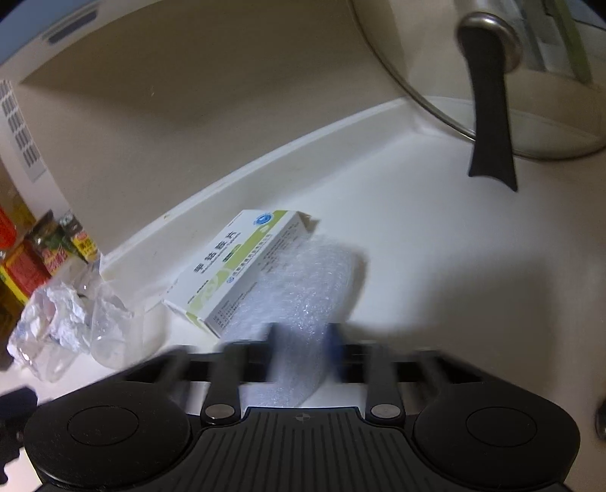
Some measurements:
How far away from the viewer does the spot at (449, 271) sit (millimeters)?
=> 181 millimeters
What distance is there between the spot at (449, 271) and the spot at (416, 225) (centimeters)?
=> 6.1 centimeters
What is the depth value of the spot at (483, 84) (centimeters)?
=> 17.5 centimeters
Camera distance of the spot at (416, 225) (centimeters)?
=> 22.8 centimeters
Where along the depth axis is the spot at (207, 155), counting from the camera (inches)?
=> 10.1 inches
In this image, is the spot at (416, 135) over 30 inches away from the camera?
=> nope
